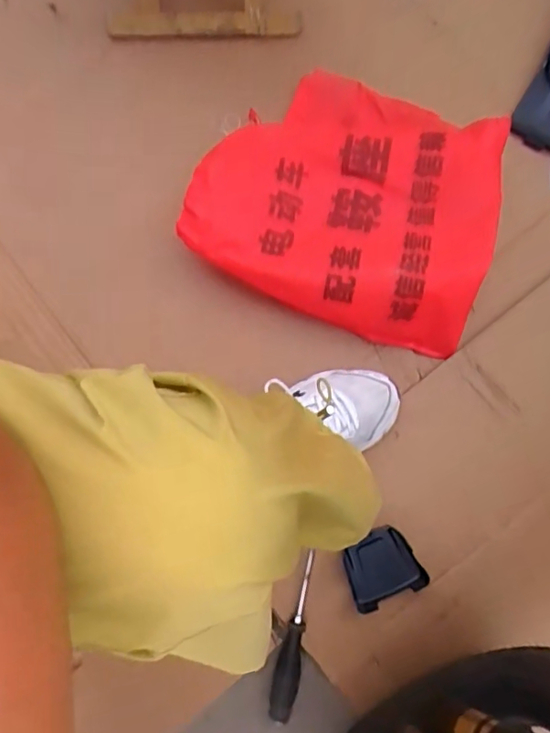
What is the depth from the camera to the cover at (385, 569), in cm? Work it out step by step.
Opposite edges: (355, 606), (427, 573)
True size parallel to the image plane ≈ 9.6 cm
Size in pixels = √((427 - 355)² + (606 - 573)²) = 79 px
Focal length ≈ 560 px
Depth = focal length × true size / size in pixels = 560 × 9.6 / 79 = 68.1 cm
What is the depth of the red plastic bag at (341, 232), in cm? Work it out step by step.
Opposite edges: (195, 167), (496, 243)
True size parallel to the image plane ≈ 41.0 cm
Size in pixels = √((496 - 195)² + (243 - 167)²) = 310 px
Depth = focal length × true size / size in pixels = 560 × 41.0 / 310 = 74.1 cm
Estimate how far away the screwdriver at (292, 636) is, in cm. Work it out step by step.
Opposite edges: (309, 551), (278, 724)
True size parallel to the image plane ≈ 21.2 cm
Size in pixels = √((309 - 278)² + (724 - 551)²) = 176 px
Depth = focal length × true size / size in pixels = 560 × 21.2 / 176 = 67.5 cm
